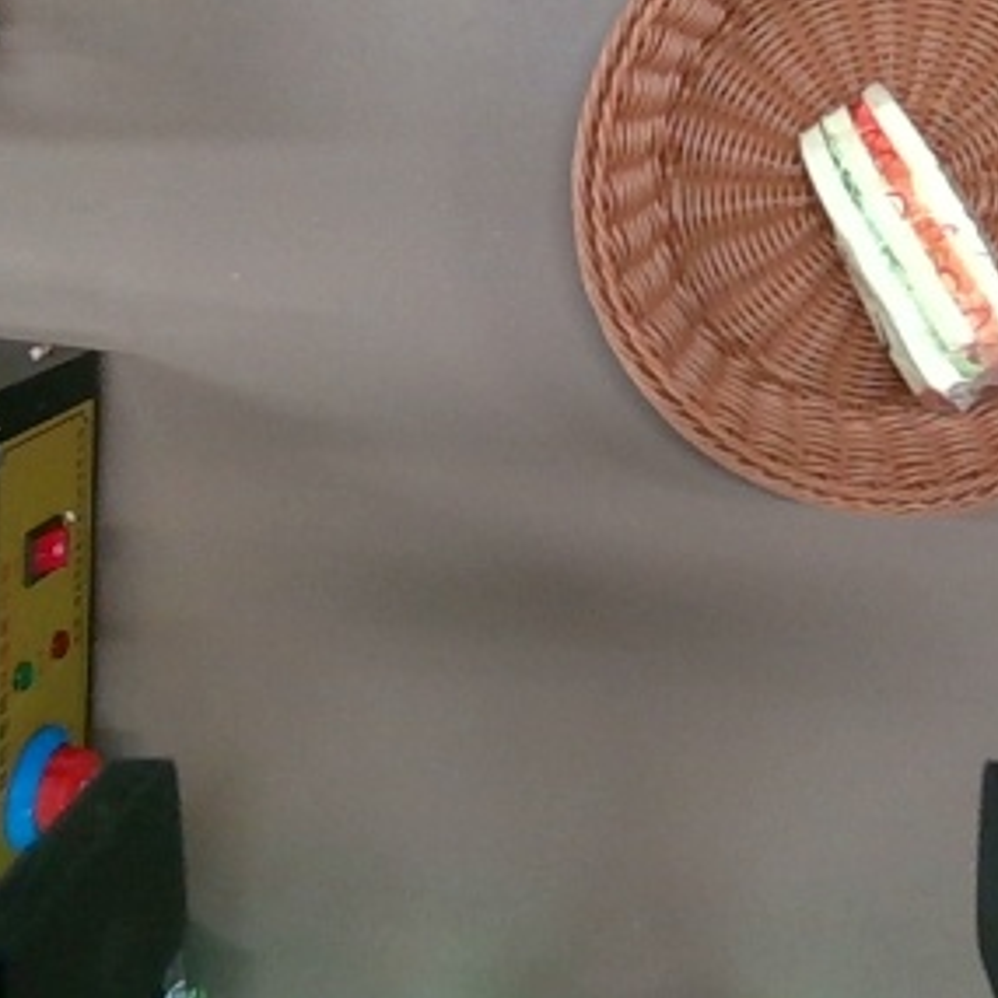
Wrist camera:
Suppose the sandwich gets flicked horizontally so it leaves the picture as soon as possible. Does it go left or right?
right

When carrying the basket seen at 723,309 past obstacles, does the arm need less clearance than with the sandwich?
no

